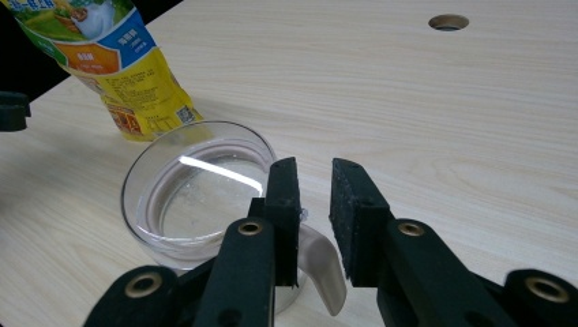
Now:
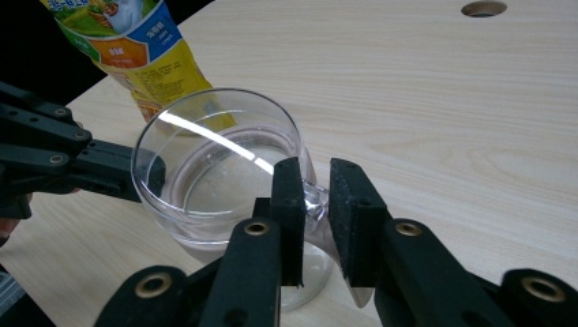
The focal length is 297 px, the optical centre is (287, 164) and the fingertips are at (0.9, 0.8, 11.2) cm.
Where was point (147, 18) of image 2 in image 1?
[120, 25]
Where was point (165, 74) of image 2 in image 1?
[138, 81]
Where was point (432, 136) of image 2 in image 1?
[401, 147]
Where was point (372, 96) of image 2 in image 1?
[346, 104]
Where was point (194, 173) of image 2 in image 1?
[170, 191]
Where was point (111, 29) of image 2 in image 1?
[79, 34]
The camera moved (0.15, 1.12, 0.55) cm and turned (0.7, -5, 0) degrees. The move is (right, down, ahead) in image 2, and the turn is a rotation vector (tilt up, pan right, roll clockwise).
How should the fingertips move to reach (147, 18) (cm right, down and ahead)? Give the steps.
Same point in image 1: (120, 25)
Lens distortion: small
Without the rotation = (120, 25) rotated by (-0.7, 5, 0) degrees = (153, 35)
Disparity in y = 35 - 18 = 17 px
Pixels from centre = 35 - 164 = -129 px
Depth = (focal length * move down - pixels from centre * move ahead) / disparity = (297 * 1.12 - (-129) * 0.55) / 17 = (332.64 - (-70.95)) / 17 = 403.59 / 17 = 23.7 cm
Right of the camera = (x - centre x) * depth / focal length = (147 - 287) * 23.7 / 297 = -11.2 cm
Down from the camera = (y - centre y) * depth / focal length = (18 - 164) * 23.7 / 297 = -11.7 cm
From the fingertips = (right, down, depth) - fingertips = (-11.2, -11.7, 23.7) - (0.9, 0.8, 11.2) = (-12.1, -12.5, 12.5) cm
Between the fingers? no
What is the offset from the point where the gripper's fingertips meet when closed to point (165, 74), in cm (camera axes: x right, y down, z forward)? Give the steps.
Same point in image 1: (138, 81)
Lens distortion: small
Without the rotation = (138, 81) rotated by (-0.7, 5, 0) degrees = (170, 88)
Disparity in y = 88 - 74 = 14 px
Pixels from centre = 88 - 164 = -76 px
Depth = (focal length * move down - pixels from centre * move ahead) / disparity = (297 * 1.12 - (-76) * 0.55) / 14 = (332.64 - (-41.8)) / 14 = 374.44 / 14 = 26.7 cm
Right of the camera = (x - centre x) * depth / focal length = (165 - 287) * 26.7 / 297 = -11.0 cm
Down from the camera = (y - centre y) * depth / focal length = (74 - 164) * 26.7 / 297 = -8.1 cm
From the fingertips = (right, down, depth) - fingertips = (-11.0, -8.1, 26.7) - (0.9, 0.8, 11.2) = (-11.9, -8.9, 15.5) cm
Between the fingers? no
